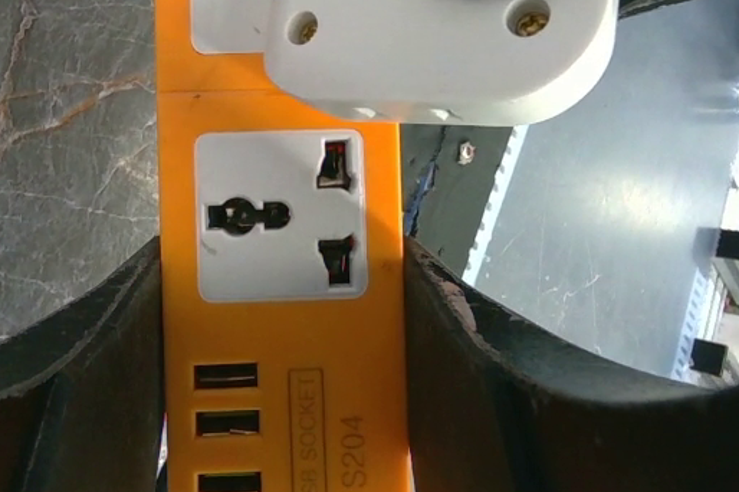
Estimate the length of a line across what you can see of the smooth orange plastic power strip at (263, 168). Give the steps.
Real span ~ 4.6 cm
Edge pixels: (160, 172), (398, 164)
Span in the image = sqrt((398 - 160)**2 + (172 - 164)**2) = 238 px
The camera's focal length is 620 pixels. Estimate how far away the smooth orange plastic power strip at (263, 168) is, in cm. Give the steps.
Depth = focal length * real span / span in the image = 620 * 4.6 / 238 = 12.0 cm
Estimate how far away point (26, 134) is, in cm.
16.5
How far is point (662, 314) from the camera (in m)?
0.505
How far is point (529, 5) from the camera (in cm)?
8.8
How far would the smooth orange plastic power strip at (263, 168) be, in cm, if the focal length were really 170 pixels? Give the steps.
Depth = focal length * real span / span in the image = 170 * 4.6 / 238 = 3.3 cm
